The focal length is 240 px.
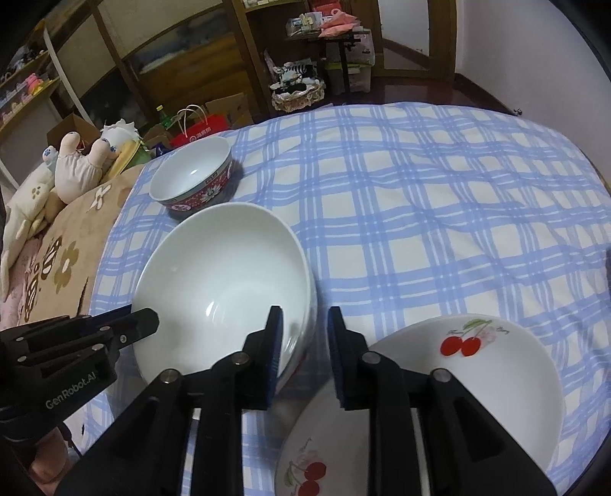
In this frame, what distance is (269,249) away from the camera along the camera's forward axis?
0.159 metres

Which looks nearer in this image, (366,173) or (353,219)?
(353,219)

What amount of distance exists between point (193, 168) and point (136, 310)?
0.728 feet

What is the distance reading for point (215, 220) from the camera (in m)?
0.161

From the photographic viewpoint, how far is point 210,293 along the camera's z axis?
0.585ft

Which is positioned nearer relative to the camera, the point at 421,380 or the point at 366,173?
the point at 421,380

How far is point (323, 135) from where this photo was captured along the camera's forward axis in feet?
0.860

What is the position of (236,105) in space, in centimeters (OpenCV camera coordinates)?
(-30.8, -66.8, 88.5)

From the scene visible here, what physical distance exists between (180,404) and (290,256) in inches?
4.20

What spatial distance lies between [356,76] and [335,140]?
1298 millimetres

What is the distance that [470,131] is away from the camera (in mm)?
231

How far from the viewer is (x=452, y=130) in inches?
9.51

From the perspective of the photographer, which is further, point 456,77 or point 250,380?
point 456,77

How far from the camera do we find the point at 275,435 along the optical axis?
125 mm

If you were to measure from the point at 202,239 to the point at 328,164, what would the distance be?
0.498ft

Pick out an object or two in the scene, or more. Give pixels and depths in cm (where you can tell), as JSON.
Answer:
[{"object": "checked cloth", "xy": [439, 213], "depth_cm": 18.0}, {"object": "cherry plate", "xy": [509, 388]}]

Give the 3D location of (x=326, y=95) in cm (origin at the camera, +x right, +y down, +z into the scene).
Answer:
(12.3, -88.1, 110.4)

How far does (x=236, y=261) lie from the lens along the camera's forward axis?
175mm
